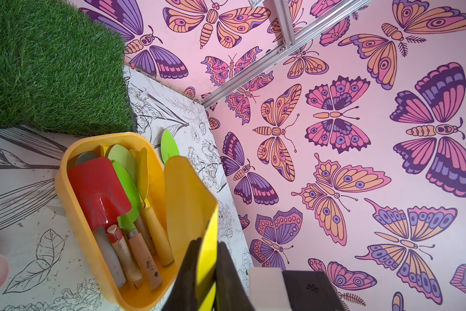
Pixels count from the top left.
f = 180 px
Determine whether the box located at (85, 149) is within 16 cm of the end-effector fingertips. (Y/N)
N.
How far should you strafe to line up with the red shovel located at (96, 187)?
Left by 15.8 cm.
How far in front of the tool tip does the red shovel located at (96, 187) sit along the tool axis, ignoring sideways offset?
13.8 cm.
